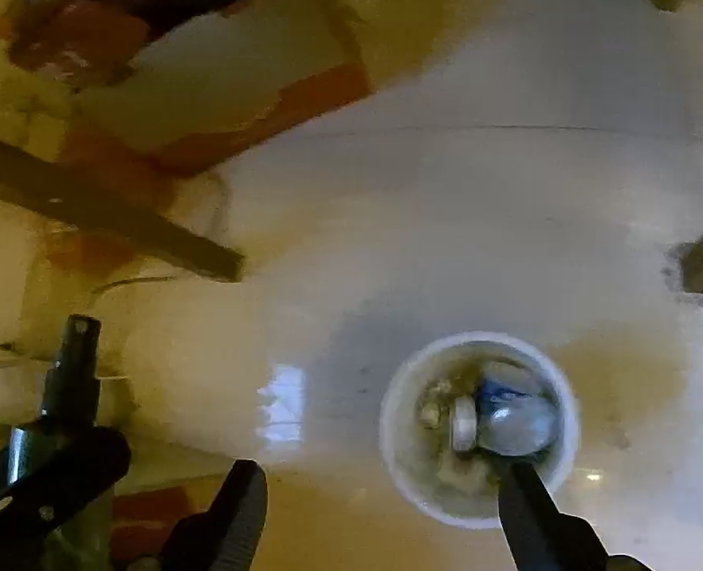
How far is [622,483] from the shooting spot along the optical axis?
1.600ft

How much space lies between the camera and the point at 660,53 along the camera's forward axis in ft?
1.949

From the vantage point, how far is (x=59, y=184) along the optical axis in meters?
0.462

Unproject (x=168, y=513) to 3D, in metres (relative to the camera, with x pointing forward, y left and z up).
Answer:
(0.605, 0.264, -0.312)

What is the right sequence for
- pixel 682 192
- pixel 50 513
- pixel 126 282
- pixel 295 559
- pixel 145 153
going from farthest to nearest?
pixel 126 282 > pixel 145 153 > pixel 295 559 > pixel 682 192 > pixel 50 513

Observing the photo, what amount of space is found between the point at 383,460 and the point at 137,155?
61.6 centimetres

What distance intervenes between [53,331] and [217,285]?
14.62 inches

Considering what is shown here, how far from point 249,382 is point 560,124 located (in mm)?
578

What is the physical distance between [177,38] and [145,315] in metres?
0.465

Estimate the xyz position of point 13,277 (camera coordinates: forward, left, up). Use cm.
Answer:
(80.9, 66.9, 4.0)

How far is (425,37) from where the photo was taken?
73.8cm

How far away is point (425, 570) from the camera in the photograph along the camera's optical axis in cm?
54.2

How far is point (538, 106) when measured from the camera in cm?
64.2

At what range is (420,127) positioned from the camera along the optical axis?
69.7 centimetres

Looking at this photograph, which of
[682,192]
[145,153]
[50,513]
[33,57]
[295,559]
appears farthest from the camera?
[145,153]

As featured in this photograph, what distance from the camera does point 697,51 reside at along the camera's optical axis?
57.2 cm

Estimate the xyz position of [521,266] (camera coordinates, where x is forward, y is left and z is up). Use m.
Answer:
(0.597, -0.214, 0.027)

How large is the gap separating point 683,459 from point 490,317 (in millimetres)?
308

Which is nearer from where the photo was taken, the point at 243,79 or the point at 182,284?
the point at 243,79

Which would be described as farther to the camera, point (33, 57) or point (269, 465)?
point (269, 465)

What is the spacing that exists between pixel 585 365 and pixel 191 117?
64.9 centimetres

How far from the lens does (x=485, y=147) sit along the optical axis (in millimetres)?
654

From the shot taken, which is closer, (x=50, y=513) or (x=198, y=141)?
(x=50, y=513)
